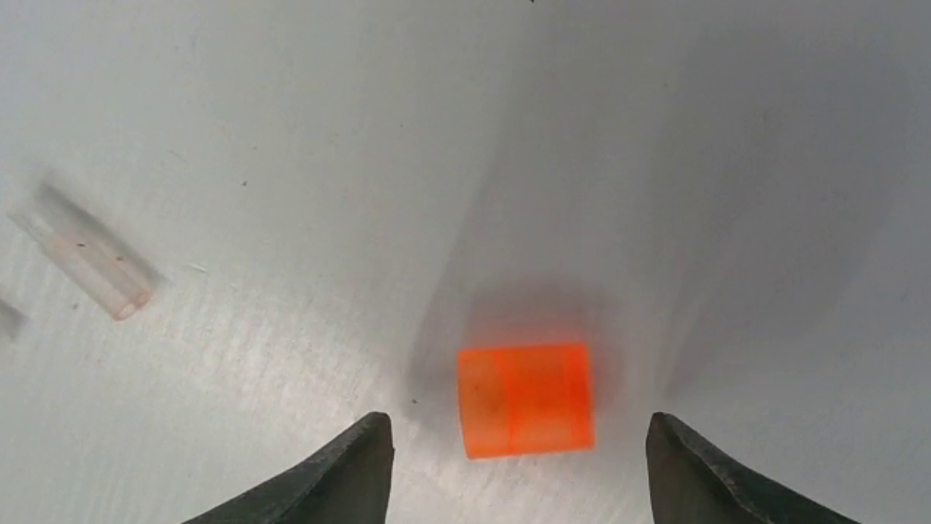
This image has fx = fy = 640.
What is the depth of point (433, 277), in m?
0.151
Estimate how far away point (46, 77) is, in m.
0.142
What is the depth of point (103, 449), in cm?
16.8
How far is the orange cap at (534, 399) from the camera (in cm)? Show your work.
Actual size ≈ 3.0 cm
Edges: (459, 404), (590, 396)
Apparent size = √((590 - 459)² + (404 - 396)²) = 131 px
Distance from the camera = focal length · actual size / apparent size = 640 · 3.0 / 131 = 14.7 cm
